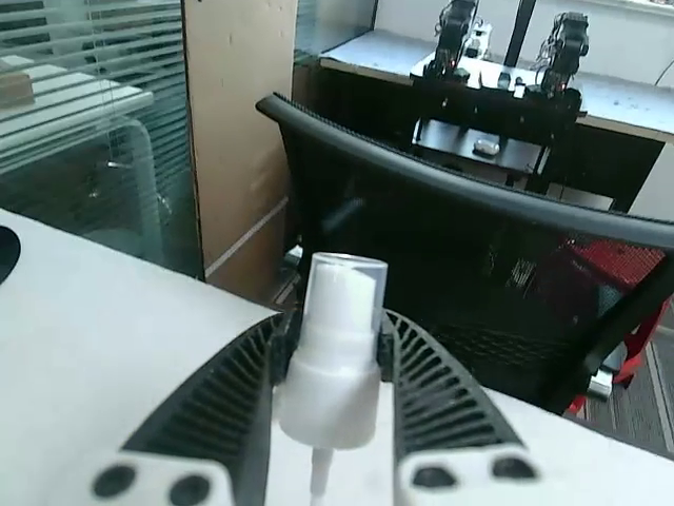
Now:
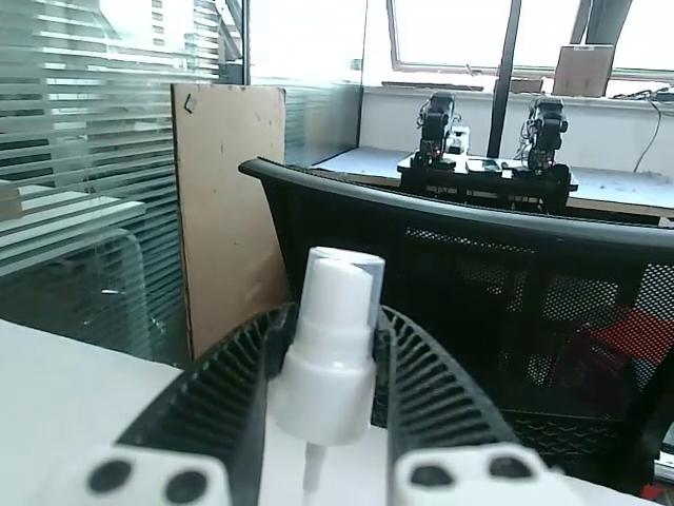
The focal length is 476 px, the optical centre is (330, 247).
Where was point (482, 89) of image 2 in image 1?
out of view
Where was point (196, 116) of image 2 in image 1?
[205, 4]
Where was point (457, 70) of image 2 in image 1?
out of view
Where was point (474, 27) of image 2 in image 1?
out of view
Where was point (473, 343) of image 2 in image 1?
[454, 266]
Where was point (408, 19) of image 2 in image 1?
out of view
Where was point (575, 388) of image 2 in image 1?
[536, 312]
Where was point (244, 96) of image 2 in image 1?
out of view
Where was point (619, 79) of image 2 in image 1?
out of view
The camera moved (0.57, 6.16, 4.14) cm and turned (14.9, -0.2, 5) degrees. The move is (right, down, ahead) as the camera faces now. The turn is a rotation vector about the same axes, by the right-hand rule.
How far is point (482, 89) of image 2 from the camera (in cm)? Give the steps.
Match in image 1: out of view, so can't triangulate
Depth ~ 212.2 cm
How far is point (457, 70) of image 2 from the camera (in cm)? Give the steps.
Match in image 1: out of view, so can't triangulate
Depth ~ 215.2 cm
